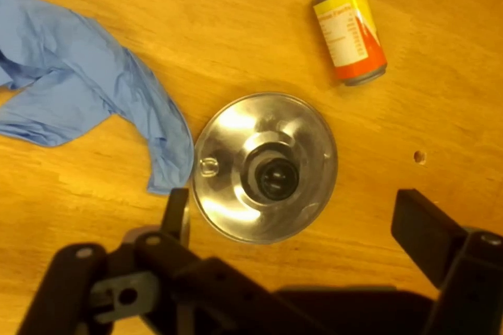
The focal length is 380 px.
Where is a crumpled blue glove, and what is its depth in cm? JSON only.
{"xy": [81, 64], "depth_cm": 19.5}
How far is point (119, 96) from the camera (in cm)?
20.1
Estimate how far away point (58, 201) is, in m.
0.218
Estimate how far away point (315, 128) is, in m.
0.236
